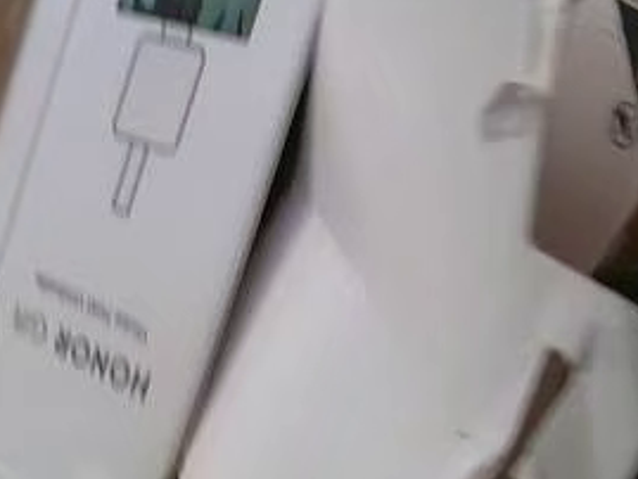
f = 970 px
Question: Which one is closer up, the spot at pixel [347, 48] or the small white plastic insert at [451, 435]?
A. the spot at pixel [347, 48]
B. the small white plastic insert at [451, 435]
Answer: B

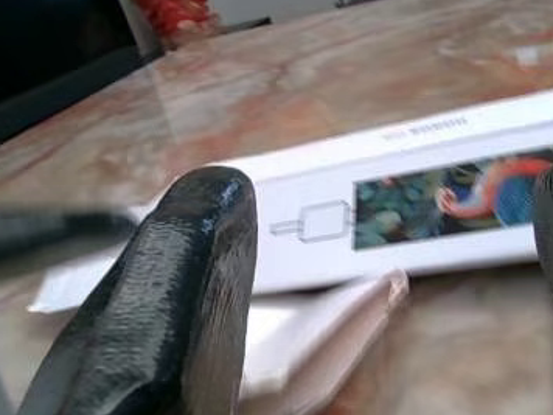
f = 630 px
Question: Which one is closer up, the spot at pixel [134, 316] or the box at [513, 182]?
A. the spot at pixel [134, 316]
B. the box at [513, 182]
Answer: A

